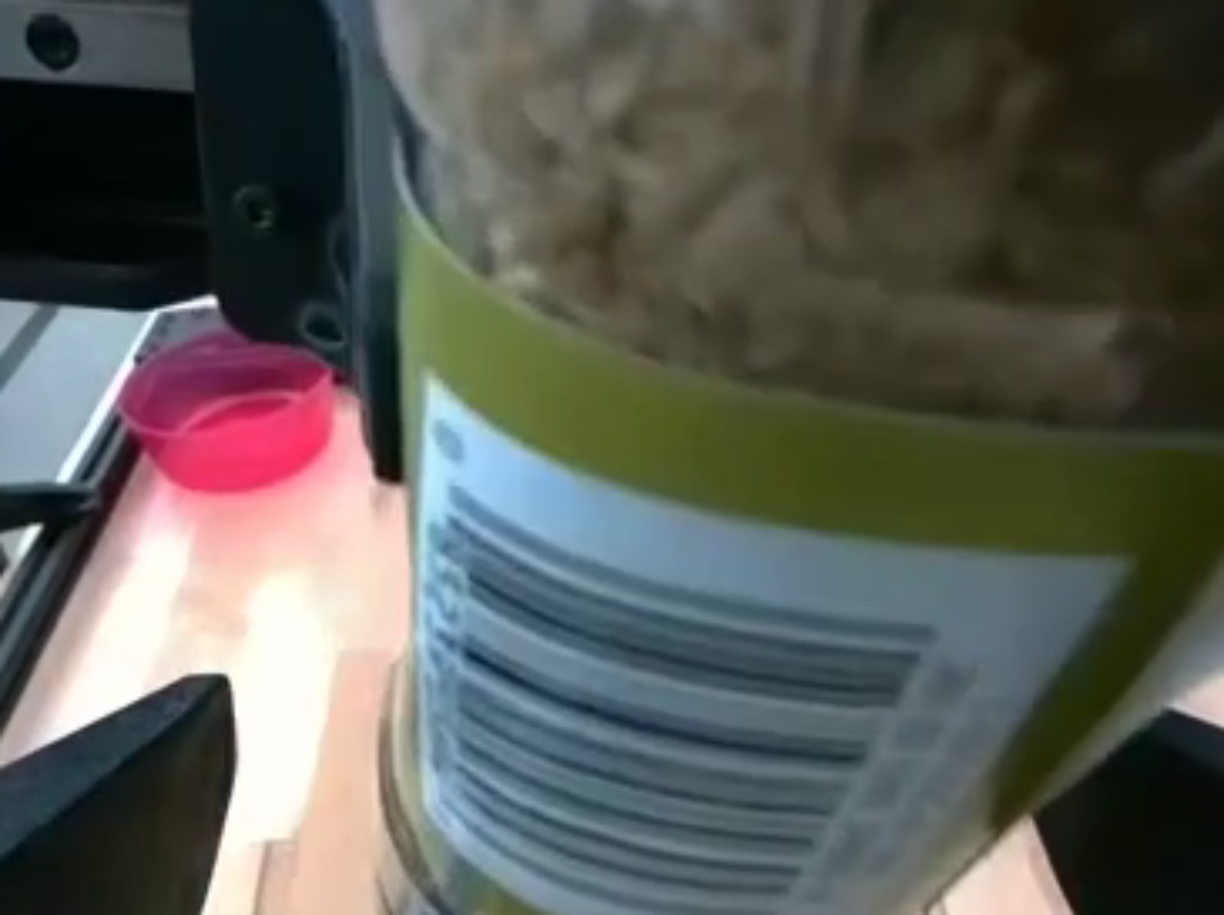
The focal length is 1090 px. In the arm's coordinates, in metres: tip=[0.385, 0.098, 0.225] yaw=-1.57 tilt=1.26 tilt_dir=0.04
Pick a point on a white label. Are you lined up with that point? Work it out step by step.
White label: at (729, 695)
Where the gripper would land if it went straight down: below the picture
Offset right in the picture ≈ 0.006 m
Offset up in the picture ≈ -0.039 m, after correcting for the viewing angle (in raw pixels, the point is above the landing spot)
Picture right, in the arm's axes = (cos(yaw), sin(yaw)) = (cos(-1.57), sin(-1.57)) = (0.001, -1.000)
Picture up, in the arm's axes = (-sin(yaw), cos(yaw)) = (1.000, 0.001)
Move = offset right × picture right + offset up × picture up = 0.006 × (0.001, -1.000) + (-0.039) × (1.000, 0.001) = (-0.039, -0.006) m
Goal = tip + move = (0.385, 0.098) + (-0.039, -0.006) = (0.346, 0.092) m
Length of the move = √((-0.039)² + (-0.006)²) = 0.039 m
Lined up (within 0.02 m)? 0.039 ≥ 0.02, so no
